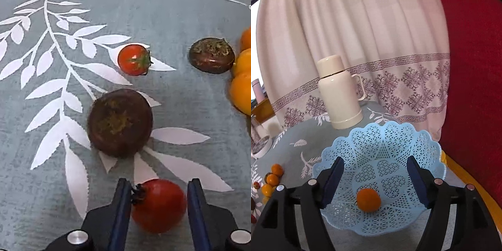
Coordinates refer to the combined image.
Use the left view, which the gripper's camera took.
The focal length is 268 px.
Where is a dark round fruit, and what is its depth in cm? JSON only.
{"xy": [121, 129], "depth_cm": 15.8}
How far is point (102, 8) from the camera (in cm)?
30.8
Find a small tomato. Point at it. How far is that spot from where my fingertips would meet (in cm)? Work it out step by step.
Where the fingertips would meet: at (156, 190), depth ≈ 13.1 cm
Small tomato: at (134, 59), depth ≈ 21.3 cm
Ahead = object depth - fingertip depth = 21.3 - 13.1 = 8.2 cm
Right of the fingertips ≈ -1.8 cm
Down from the fingertips ≈ -8.5 cm
Distance = sqrt(ahead^2 + right^2 + down^2) = sqrt(8.2^2 + (-1.8)^2 + (-8.5)^2) = 11.9 cm
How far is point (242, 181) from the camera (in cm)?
16.1
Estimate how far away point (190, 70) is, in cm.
23.5
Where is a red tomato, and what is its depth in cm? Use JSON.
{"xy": [159, 205], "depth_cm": 11.5}
